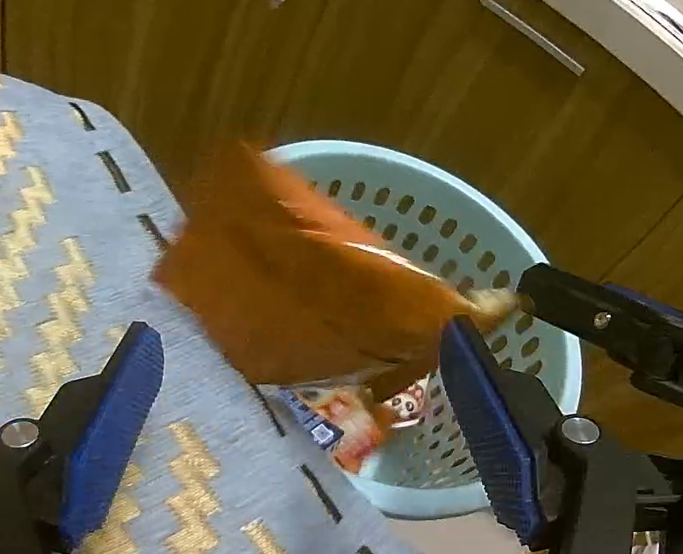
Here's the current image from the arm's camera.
Operator: I want to know how far point 442,77 is from point 164,207. Give it in centimetres.
Robot: 49.9 cm
Operator: I want to know how far point 247,97 is from point 389,145. Give it in centimetres.
Robot: 21.3 cm
Operator: I want to know how far point 15,324 is from point 147,543. Give it in centimetres.
Robot: 8.3 cm
Operator: Can you tell how much farther the camera is from point 247,97 than from point 164,207, in centimetres?
Robot: 49.3 cm
Operator: Nearer to camera: point 216,511, or point 389,145?
Robot: point 216,511
Operator: From the camera, how far is point 442,77, in centimetres?
Robot: 61.2 cm
Operator: How far does the camera sit from point 147,543, in centimetres?
Robot: 13.3 cm
